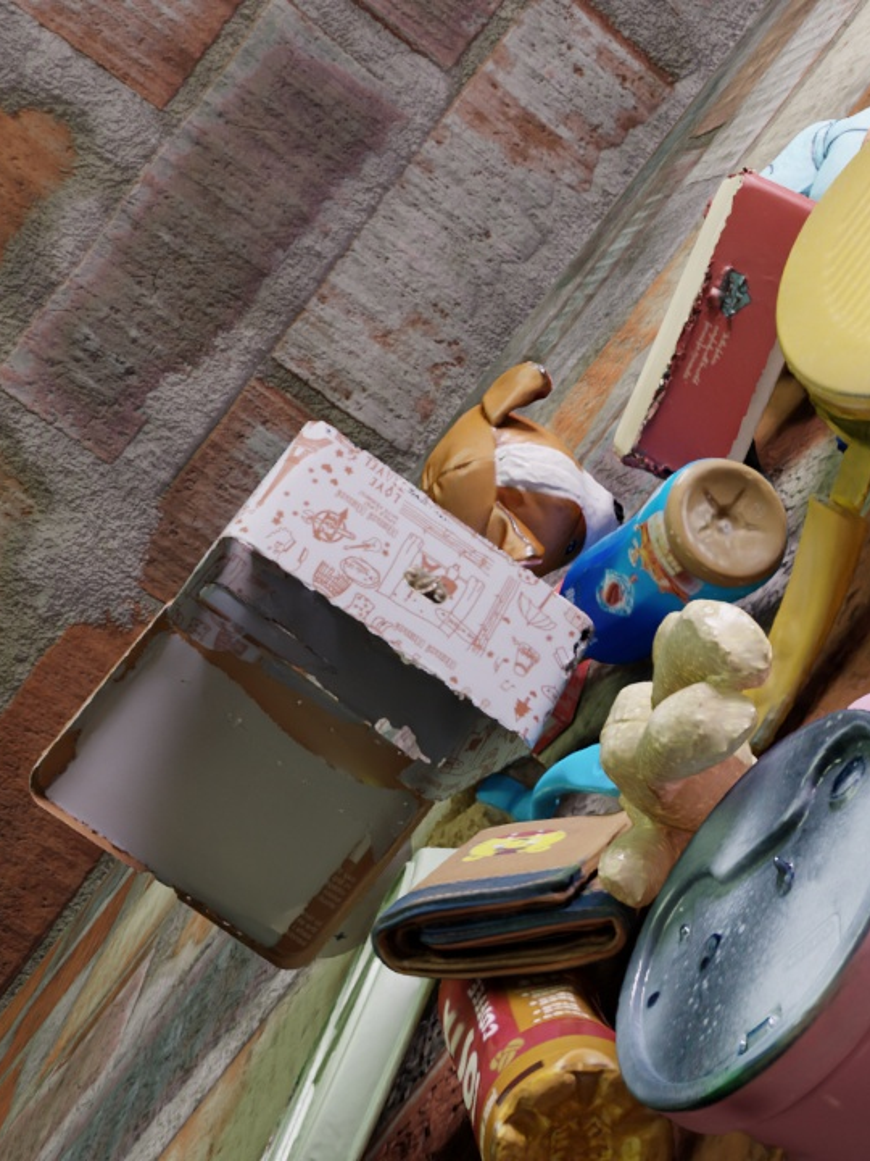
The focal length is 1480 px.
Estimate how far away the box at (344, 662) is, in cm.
75.2
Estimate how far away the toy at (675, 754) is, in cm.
48.8
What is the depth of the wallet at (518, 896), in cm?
54.9
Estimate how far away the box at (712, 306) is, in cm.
80.2
